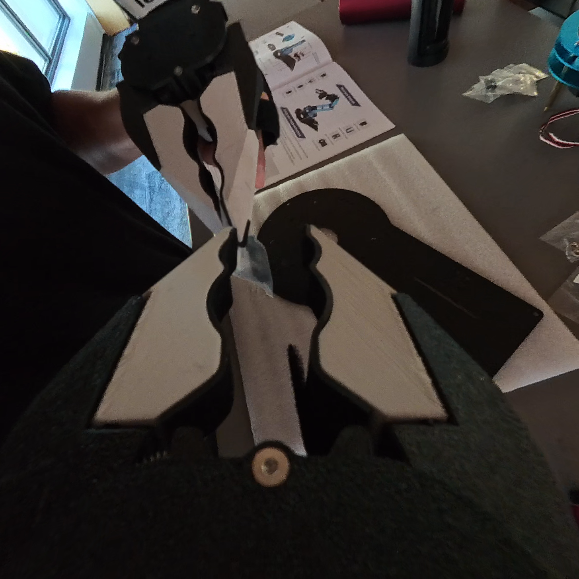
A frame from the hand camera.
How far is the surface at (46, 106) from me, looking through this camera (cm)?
Roughly 31.8 centimeters from the viewpoint.
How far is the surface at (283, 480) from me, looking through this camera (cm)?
Roughly 5.4 centimeters from the viewpoint.
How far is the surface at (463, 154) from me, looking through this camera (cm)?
Roughly 38.1 centimeters from the viewpoint.
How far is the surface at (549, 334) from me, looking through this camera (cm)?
Roughly 28.2 centimeters from the viewpoint.
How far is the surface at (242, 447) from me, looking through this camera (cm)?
Roughly 30.2 centimeters from the viewpoint.
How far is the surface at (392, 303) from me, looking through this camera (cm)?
Roughly 9.3 centimeters from the viewpoint.
